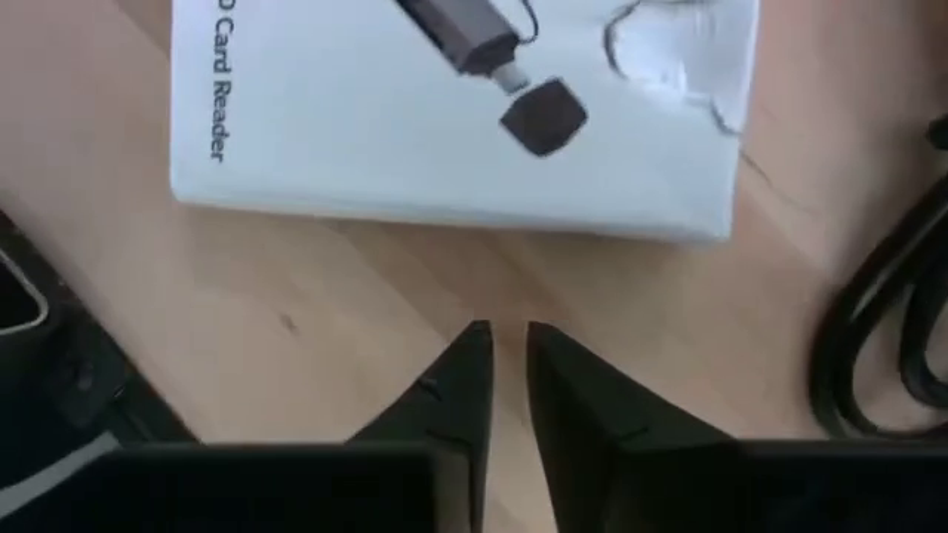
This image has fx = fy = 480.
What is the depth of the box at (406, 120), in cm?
8.4
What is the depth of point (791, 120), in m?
0.09
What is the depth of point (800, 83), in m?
0.09
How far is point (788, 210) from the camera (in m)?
0.09
